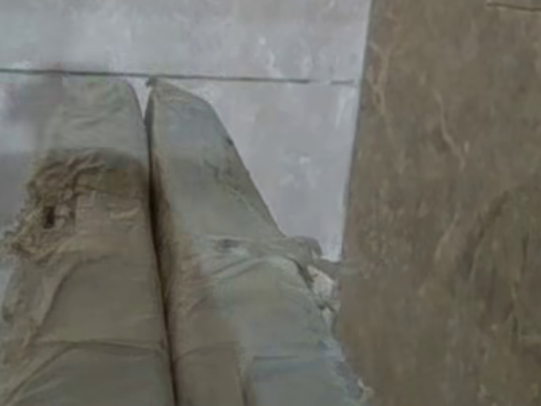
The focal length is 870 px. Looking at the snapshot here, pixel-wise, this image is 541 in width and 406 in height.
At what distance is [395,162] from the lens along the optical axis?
62.2 cm

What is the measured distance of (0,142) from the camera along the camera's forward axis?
59.8cm

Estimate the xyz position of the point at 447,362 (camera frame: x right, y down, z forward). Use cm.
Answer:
(10.3, 9.6, 56.8)

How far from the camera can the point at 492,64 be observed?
517mm

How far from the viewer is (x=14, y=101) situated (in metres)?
0.593

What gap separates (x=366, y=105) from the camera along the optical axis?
2.180ft

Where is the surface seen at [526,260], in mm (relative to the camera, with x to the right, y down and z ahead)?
(129, 29, 494)

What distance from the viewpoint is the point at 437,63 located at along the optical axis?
1.878ft

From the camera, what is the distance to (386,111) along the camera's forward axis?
63.4 centimetres

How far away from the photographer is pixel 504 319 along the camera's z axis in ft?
1.684

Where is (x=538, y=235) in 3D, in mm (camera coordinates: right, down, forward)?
(132, 16, 484)

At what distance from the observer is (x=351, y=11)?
0.655 m
